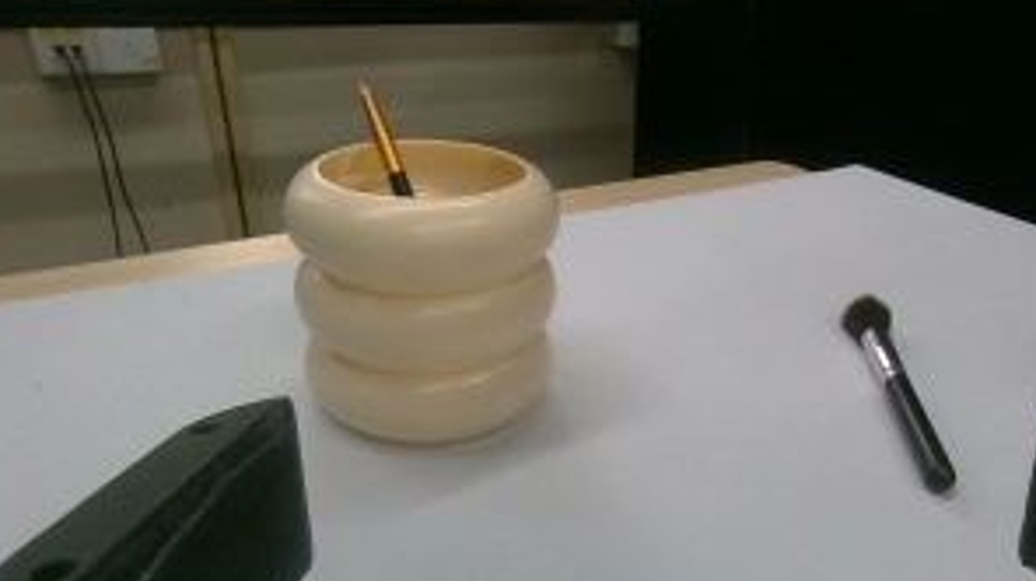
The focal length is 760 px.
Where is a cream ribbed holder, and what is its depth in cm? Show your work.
Location: (425, 285)
Edge pixels: (295, 292), (554, 292)
Size in pixels = 554 - 295 = 259 px
Actual size ≈ 9.7 cm
Depth = focal length × actual size / size in pixels = 760 × 9.7 / 259 = 28.5 cm
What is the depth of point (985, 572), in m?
0.263
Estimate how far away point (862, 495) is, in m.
0.294
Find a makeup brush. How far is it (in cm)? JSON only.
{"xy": [869, 316], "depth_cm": 40.2}
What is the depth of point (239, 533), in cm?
7.4
